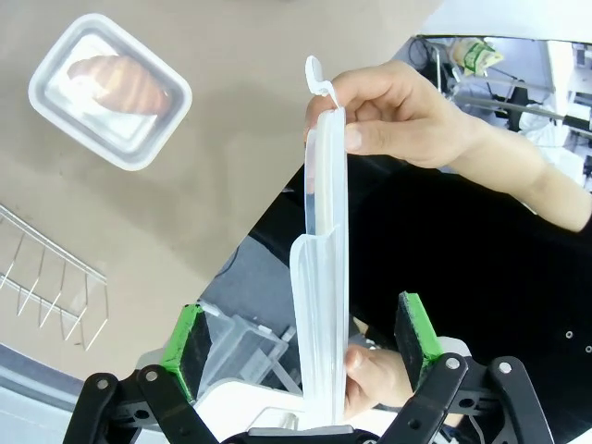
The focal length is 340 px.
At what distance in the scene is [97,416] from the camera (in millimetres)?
70

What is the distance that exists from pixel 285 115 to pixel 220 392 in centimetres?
59.0

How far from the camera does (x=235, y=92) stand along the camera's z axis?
472 mm

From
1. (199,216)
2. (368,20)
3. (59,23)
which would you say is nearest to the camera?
(59,23)

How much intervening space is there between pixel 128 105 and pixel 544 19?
1.72 m

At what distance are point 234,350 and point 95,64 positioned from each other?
1.70m

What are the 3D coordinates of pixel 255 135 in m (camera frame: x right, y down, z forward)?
(-0.064, -0.151, 0.519)

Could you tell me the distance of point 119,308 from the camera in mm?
483

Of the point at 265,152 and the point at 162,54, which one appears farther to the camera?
the point at 265,152

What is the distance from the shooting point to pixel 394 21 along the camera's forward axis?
588 millimetres

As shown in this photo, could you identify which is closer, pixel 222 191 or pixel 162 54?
pixel 162 54

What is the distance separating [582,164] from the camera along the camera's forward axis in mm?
2999

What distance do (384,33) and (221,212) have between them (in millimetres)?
476

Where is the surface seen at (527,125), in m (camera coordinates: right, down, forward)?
(1.775, -0.805, 2.061)

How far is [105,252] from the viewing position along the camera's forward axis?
44.3cm

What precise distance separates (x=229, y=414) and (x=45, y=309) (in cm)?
50.6

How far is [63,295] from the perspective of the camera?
420 mm

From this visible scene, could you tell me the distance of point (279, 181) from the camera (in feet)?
1.89

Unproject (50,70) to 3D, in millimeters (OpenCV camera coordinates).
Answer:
(-313, -204, 312)

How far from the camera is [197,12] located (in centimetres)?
39.1

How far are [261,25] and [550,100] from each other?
7.157 ft

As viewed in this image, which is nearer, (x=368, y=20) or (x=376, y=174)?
(x=368, y=20)

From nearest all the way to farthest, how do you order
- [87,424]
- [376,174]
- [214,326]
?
[87,424] < [376,174] < [214,326]
